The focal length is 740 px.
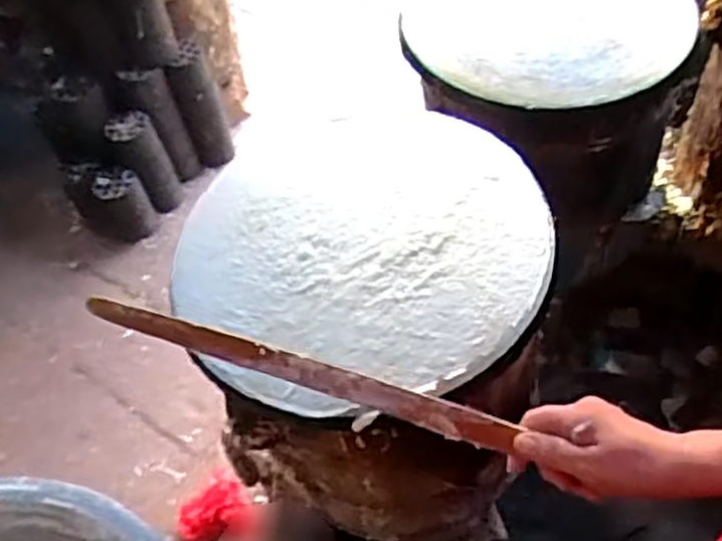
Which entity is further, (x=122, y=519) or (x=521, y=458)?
(x=122, y=519)

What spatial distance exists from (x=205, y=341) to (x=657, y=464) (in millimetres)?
317

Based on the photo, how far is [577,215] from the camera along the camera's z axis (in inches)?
41.98

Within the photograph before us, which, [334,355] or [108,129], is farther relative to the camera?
[108,129]

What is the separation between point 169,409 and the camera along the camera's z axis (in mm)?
1714

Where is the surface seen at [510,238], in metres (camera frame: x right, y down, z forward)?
(0.153, -0.032, 0.748)

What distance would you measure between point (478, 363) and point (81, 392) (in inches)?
50.65

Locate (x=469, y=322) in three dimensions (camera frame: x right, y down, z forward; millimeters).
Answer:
(102, 48, 694)

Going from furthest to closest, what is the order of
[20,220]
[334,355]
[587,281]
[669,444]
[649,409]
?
[20,220]
[649,409]
[587,281]
[334,355]
[669,444]

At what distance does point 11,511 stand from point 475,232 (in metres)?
0.549

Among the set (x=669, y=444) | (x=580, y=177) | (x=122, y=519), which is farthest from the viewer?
(x=580, y=177)

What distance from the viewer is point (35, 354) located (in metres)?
1.813

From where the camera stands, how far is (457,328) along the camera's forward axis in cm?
69.2

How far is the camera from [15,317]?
6.311 ft

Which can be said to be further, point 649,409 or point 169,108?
point 169,108

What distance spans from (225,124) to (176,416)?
802mm

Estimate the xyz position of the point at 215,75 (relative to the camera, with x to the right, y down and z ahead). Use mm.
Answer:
(-366, -501, 1944)

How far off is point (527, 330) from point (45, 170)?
1.792m

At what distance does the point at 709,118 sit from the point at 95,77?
51.81 inches

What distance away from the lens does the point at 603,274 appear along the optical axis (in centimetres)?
117.9

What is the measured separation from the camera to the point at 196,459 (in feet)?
5.424

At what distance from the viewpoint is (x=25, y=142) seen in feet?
6.905

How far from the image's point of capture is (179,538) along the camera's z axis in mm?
1516
